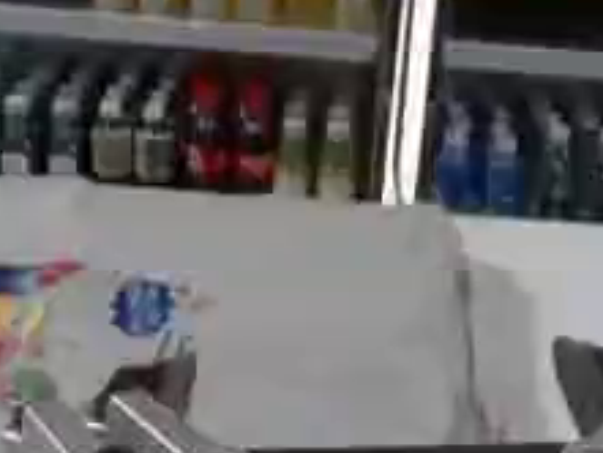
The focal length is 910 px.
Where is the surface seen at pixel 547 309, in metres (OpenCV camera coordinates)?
(0.147, 0.049, 0.535)

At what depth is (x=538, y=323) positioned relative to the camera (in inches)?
20.55

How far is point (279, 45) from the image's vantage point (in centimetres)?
134.3

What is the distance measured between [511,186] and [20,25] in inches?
30.95

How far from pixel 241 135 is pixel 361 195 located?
22.0 centimetres

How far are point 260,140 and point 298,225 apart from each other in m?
0.81

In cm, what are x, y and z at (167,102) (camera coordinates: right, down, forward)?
(-21.3, -20.2, 146.7)

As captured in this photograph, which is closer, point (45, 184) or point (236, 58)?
point (45, 184)

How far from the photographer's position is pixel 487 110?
1.53 metres

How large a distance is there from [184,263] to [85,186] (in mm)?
131

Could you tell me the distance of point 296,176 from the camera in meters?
1.44

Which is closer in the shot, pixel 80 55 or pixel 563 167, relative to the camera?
pixel 563 167

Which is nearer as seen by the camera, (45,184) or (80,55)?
(45,184)

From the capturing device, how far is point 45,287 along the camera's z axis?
526 mm

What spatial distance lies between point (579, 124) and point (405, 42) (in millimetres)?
376

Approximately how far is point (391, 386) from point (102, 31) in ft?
3.36

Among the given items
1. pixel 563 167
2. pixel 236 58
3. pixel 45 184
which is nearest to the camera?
pixel 45 184

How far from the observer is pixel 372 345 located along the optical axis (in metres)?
0.49

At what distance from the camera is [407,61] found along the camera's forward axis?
123.9 centimetres

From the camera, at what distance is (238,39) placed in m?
1.34

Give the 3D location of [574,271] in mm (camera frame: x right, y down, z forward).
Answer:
(178, 29, 579)

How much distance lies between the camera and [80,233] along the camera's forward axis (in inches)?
23.09

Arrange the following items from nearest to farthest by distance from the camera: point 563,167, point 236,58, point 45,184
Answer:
point 45,184 → point 563,167 → point 236,58
